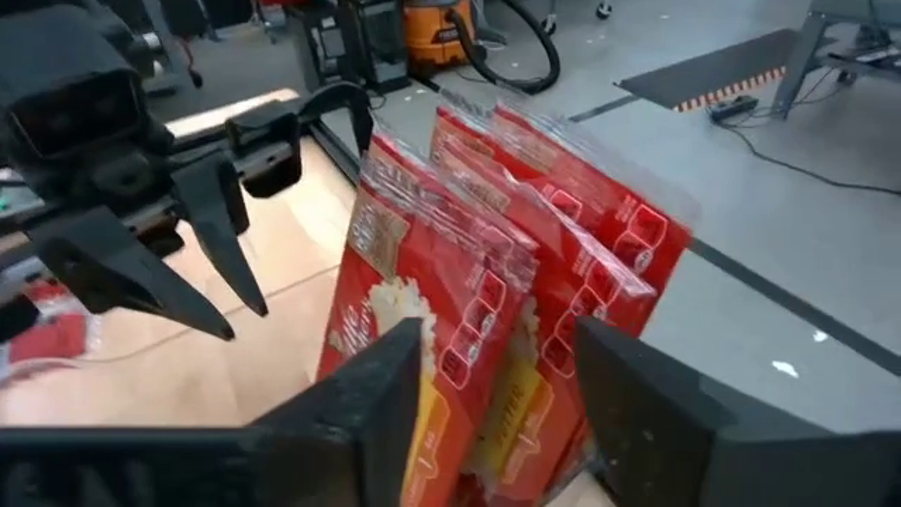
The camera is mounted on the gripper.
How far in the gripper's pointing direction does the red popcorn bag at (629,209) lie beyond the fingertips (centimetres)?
4.9 cm
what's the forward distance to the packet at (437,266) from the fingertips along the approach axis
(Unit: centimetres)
6.3 cm
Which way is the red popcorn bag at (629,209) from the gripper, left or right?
Right
